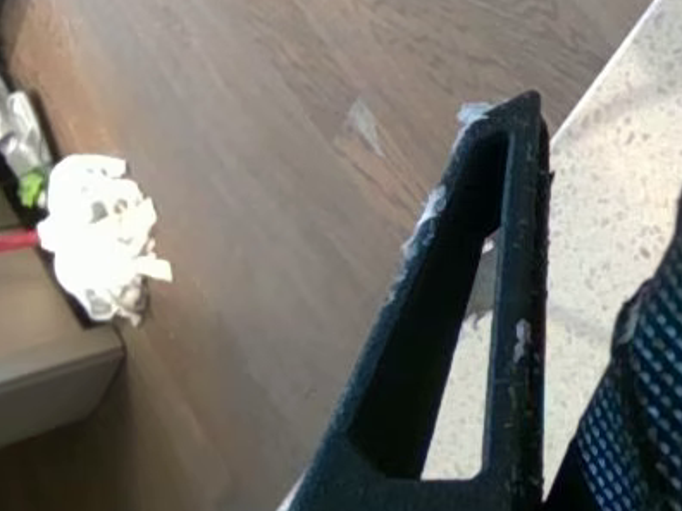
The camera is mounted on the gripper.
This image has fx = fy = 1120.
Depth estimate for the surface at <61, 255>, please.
Roughly 2.58 m

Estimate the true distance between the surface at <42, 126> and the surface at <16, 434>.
Roughly 0.70 m

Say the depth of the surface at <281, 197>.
Roughly 2.11 m

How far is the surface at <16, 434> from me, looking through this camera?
Roughly 2.66 m

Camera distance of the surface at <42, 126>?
Roughly 2.75 m

